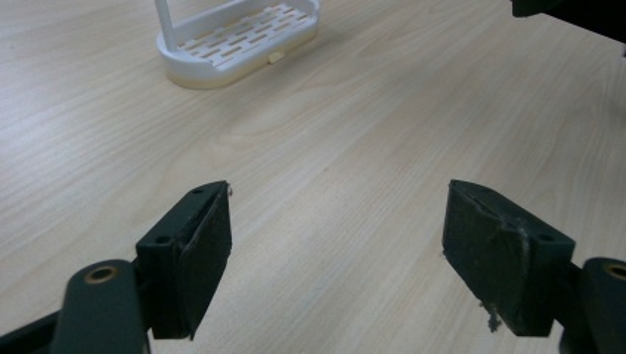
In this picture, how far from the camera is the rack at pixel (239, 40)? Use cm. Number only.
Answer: 28
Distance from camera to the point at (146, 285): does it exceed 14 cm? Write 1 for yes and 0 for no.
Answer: 0
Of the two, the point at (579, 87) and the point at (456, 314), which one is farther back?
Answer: point at (579, 87)
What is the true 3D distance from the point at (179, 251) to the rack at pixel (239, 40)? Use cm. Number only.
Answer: 26
